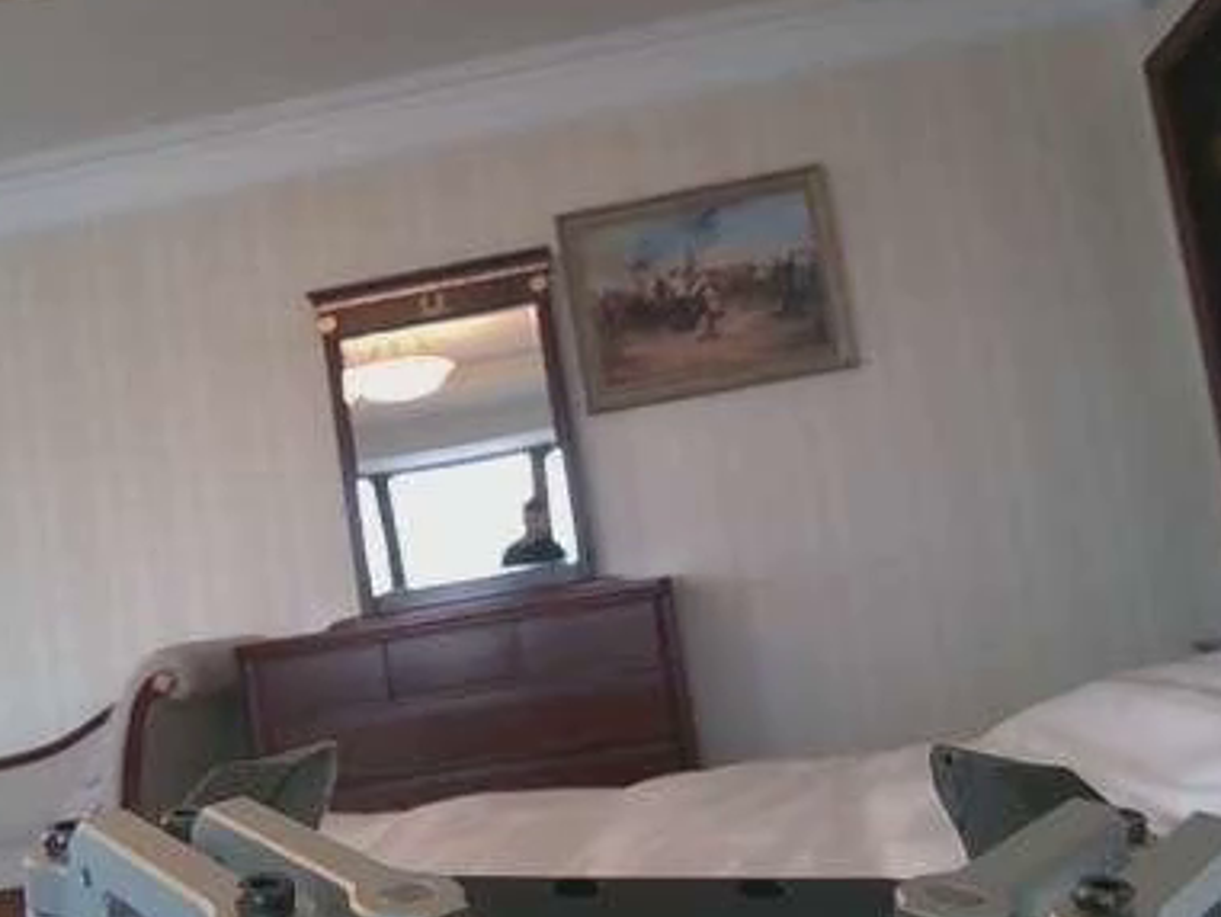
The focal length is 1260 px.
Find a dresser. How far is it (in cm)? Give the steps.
Position in the image: (546, 687)
Endpoints: (251, 738), (682, 670)
Apparent size = √((682 - 251)² + (738 - 670)²) = 436 px
Real size ≈ 110.2 cm
Distance = focal length × real size / apparent size = 1260 × 110.2 / 436 = 318.5 cm
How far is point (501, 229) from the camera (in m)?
3.623
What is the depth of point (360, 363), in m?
3.607
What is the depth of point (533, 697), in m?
3.073
